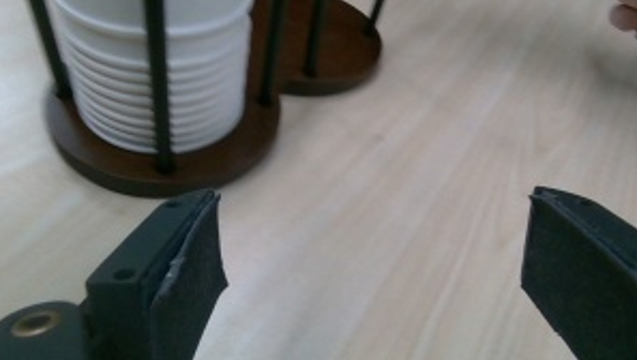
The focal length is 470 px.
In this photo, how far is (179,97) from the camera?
0.179 metres

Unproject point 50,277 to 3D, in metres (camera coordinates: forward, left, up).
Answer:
(0.165, 0.095, -0.035)

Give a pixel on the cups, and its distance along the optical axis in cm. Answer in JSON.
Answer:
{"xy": [200, 39], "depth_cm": 16.8}

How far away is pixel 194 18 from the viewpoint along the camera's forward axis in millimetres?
162

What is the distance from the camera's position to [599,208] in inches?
3.39

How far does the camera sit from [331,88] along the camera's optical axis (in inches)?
10.25

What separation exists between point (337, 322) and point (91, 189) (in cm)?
11.4

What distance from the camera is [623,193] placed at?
25.7 cm

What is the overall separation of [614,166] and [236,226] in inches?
8.93

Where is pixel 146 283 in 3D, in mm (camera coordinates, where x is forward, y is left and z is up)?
(68, 25, -15)

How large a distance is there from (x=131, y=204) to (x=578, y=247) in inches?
6.52

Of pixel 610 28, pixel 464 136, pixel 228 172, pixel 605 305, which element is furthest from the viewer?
pixel 610 28

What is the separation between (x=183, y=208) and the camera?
90 mm

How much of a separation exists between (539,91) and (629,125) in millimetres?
64

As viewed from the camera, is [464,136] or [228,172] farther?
[464,136]

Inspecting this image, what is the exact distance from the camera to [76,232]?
17.9 cm

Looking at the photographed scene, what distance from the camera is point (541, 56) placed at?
34.7cm

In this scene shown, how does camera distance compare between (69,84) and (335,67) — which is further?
(335,67)
